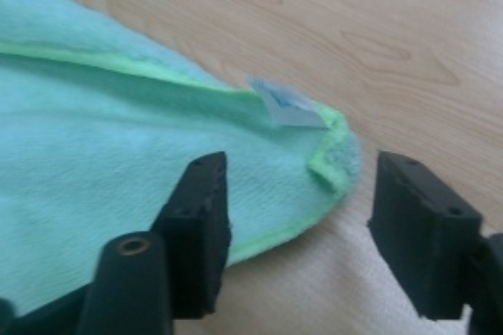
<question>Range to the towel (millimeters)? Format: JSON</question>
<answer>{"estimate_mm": 174}</answer>
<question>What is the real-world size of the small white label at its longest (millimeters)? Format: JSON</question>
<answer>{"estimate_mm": 36}</answer>
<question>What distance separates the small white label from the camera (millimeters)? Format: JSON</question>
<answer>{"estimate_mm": 162}</answer>
